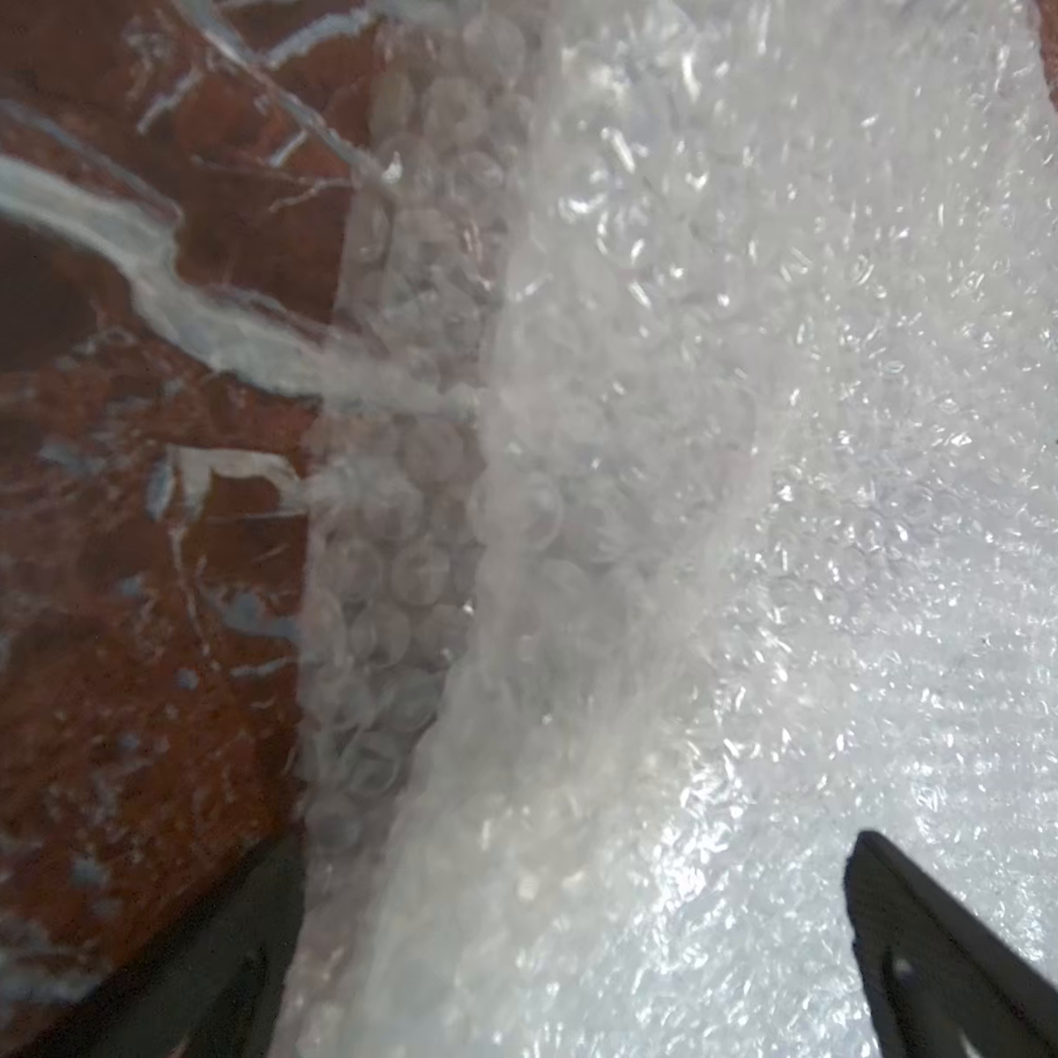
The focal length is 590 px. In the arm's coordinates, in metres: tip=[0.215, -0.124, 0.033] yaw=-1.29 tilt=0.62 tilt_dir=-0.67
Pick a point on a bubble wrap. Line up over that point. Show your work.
Bubble wrap: at (827, 550)
Spot straight below the gripper: (512, 791)
Offset right in the image ≈ 0.086 m
Offset up in the image ≈ 0.036 m
Image right, in the arm's axes = (cos(yaw), sin(yaw)) = (cos(-1.29), sin(-1.29)) = (0.277, -0.961)
Image up, in the arm's axes = (-sin(yaw), cos(yaw)) = (0.961, 0.277)
Move = offset right * image right + offset up * image up = 0.086 * (0.277, -0.961) + 0.036 * (0.961, 0.277) = (0.058, -0.073) m
Target = tip + move = (0.215, -0.124) + (0.058, -0.073) = (0.273, -0.197) m
Distance to move = sqrt(0.058^2 + (-0.073)^2) = 0.093 m
Lined up before the move (within 0.02 m)? 0.093 >= 0.02, so no
